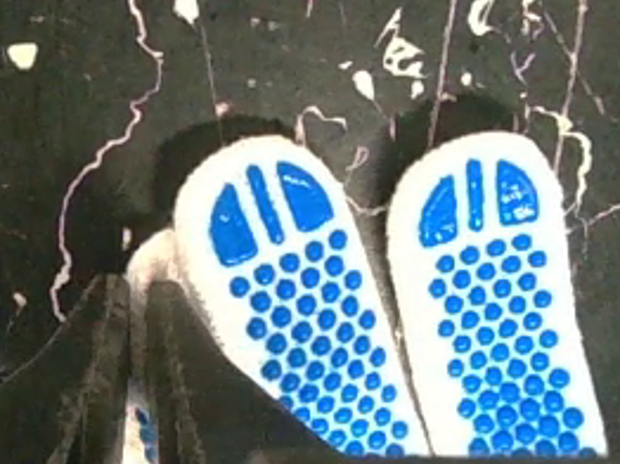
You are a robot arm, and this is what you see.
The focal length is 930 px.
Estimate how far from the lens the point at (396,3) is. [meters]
0.149 meters.
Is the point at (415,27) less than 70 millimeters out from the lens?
Nope.
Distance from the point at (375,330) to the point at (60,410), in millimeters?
74 millimeters.
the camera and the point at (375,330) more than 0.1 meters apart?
Yep.
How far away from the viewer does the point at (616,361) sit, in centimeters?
17.4 centimeters.
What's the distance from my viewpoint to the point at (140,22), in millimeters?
141 millimeters.
